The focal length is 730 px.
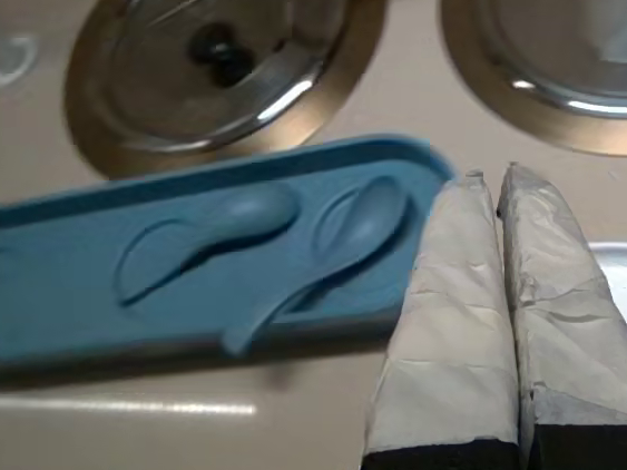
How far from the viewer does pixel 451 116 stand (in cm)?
50.5

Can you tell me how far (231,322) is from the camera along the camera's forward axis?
47.3 cm

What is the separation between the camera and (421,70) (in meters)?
0.536

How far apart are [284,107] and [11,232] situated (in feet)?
0.770

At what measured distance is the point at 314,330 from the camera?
47.0 cm

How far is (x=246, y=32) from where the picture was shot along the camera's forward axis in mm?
626

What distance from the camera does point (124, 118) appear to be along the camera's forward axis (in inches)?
25.30

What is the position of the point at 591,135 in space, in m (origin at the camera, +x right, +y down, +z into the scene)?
(0.177, -0.064, 0.446)

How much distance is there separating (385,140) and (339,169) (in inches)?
1.70

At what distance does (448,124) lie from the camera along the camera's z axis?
50.3 cm

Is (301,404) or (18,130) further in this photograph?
(18,130)

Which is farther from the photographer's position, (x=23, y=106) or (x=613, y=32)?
(x=23, y=106)

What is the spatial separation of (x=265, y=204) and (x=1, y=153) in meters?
0.320

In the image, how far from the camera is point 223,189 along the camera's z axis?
537 mm

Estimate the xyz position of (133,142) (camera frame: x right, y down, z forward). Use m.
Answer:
(-0.144, -0.075, 0.621)

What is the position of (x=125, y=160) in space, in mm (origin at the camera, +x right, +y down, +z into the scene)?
(-148, -59, 614)

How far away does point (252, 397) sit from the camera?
19.14 inches

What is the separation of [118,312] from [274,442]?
0.144 m

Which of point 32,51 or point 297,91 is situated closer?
point 297,91

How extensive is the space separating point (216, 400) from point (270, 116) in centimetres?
21.5

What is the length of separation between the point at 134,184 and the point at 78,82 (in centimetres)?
18.4
